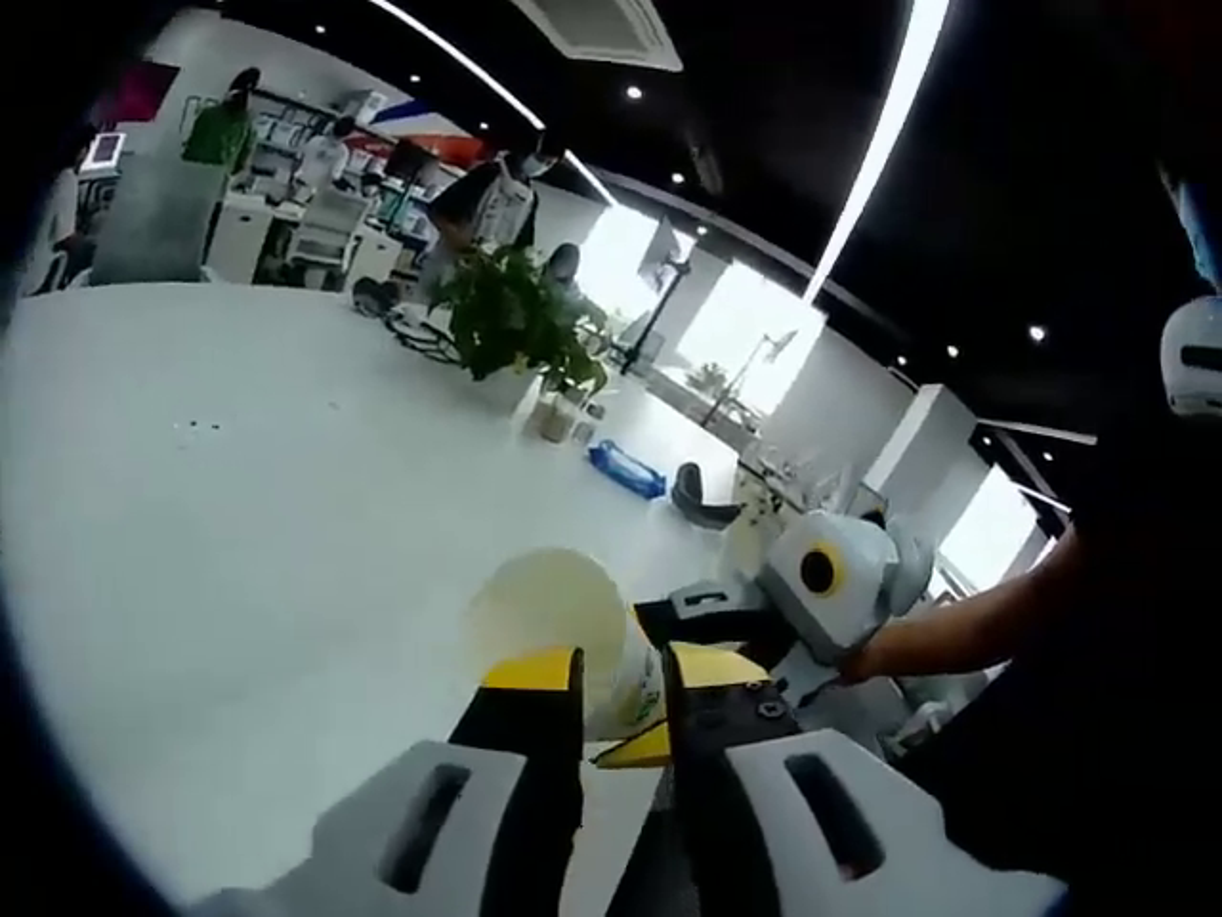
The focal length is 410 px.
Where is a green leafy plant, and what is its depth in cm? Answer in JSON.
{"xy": [510, 316], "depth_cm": 66.3}
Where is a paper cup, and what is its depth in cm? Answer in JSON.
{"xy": [548, 597], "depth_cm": 11.8}
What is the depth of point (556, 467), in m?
0.736
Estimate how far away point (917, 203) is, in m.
1.978
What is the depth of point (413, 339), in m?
0.876
